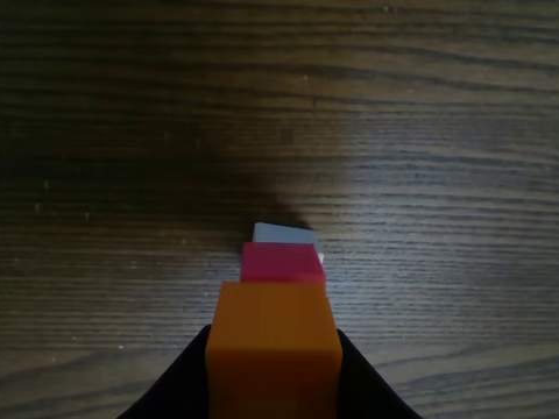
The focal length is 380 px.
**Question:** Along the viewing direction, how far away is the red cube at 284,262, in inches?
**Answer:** 4.6

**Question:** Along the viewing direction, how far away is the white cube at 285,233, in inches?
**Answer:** 6.2

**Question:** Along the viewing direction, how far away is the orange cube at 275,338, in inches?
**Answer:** 3.1

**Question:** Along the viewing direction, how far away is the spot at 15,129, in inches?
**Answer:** 5.7

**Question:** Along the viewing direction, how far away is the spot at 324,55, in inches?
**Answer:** 5.7

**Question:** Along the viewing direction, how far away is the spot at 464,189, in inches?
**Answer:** 6.4

